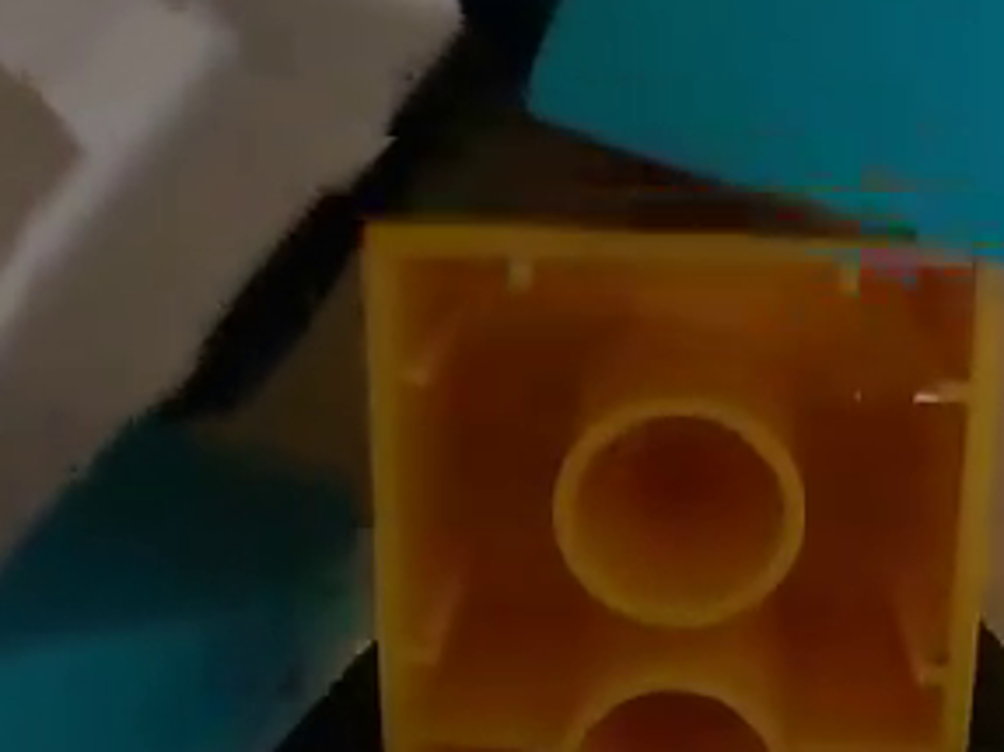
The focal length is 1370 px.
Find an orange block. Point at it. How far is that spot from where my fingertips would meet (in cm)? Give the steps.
Where the fingertips would meet: at (673, 701), depth ≈ 9.5 cm
Orange block: at (687, 470), depth ≈ 7.9 cm
Ahead = object depth - fingertip depth = 7.9 - 9.5 = -1.6 cm
Right of the fingertips ≈ 0.1 cm
Down from the fingertips ≈ -1.9 cm
Total distance = sqrt(ahead^2 + right^2 + down^2) = sqrt((-1.6)^2 + 0.1^2 + (-1.9)^2) = 2.5 cm
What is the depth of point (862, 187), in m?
0.061
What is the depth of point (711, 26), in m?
0.061
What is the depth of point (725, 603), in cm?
7.1
